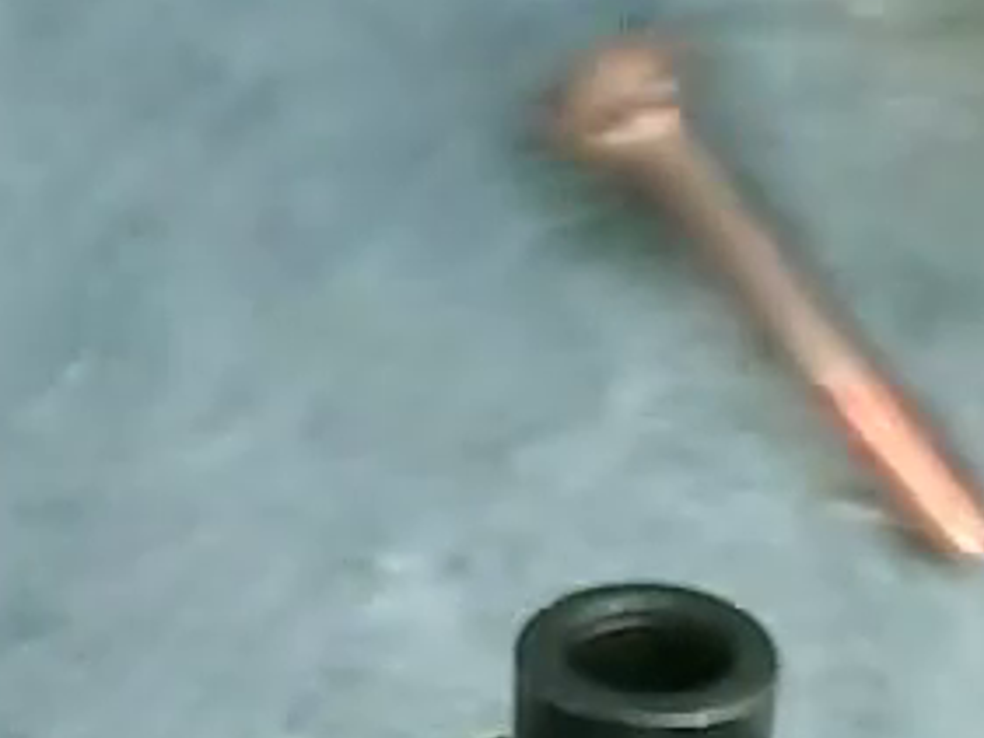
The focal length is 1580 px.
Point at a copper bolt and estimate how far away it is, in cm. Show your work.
Position in the image: (621, 103)
Endpoints: (582, 61), (968, 475)
Apparent span = √((968 - 582)² + (475 - 61)²) = 566 px
Actual span ≈ 6.5 cm
Distance from the camera = focal length × actual span / apparent span = 1580 × 6.5 / 566 = 18.1 cm
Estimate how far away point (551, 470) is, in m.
0.189
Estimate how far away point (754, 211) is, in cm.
18.3
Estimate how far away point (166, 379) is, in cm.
18.7
